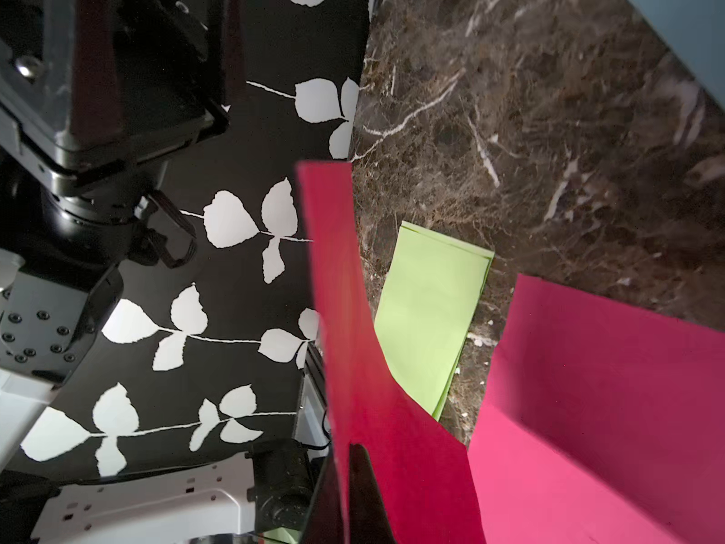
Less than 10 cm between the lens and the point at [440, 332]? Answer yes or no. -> No
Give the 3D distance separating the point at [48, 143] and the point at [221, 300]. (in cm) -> 54.2 cm
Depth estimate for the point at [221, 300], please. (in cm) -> 58.7 cm
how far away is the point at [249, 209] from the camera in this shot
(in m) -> 0.570 m
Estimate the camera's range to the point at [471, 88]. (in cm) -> 30.5 cm
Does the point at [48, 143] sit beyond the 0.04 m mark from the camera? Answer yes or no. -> Yes
